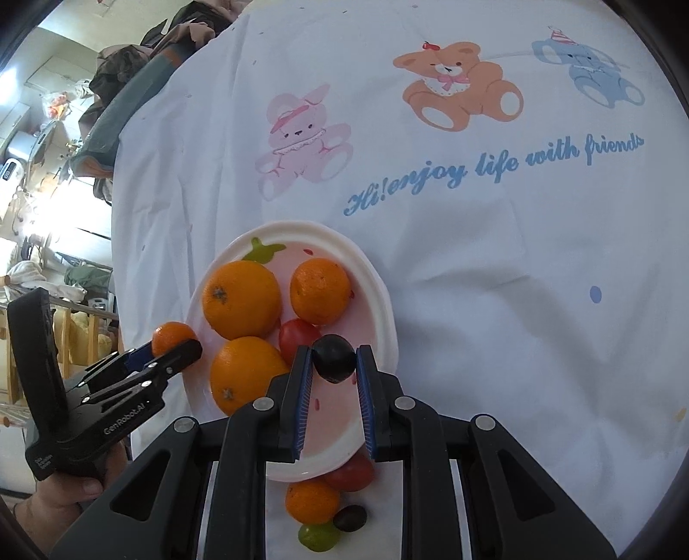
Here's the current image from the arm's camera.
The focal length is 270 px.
Operator: how much deeper in the frame is the spot at (108,259) than the spot at (346,404)
Robot: It's 158.0 centimetres deeper.
Operator: Between the spot at (500,260) and the spot at (135,268), how much farther out is the latter?
Robot: Close to 19.9 centimetres.
Operator: What depth would a depth sensor at the camera report for the spot at (346,261)?
Robot: 17.4 centimetres from the camera.
Operator: does the spot at (385,155) sit closer to the lens than the spot at (342,367) does
Robot: No
Operator: Say how far the spot at (346,404) is from the spot at (135,268).
Robot: Somewhere around 37.7 centimetres.
Operator: How far are the spot at (342,367) and the spot at (108,259) from each other?
Robot: ~261.9 centimetres
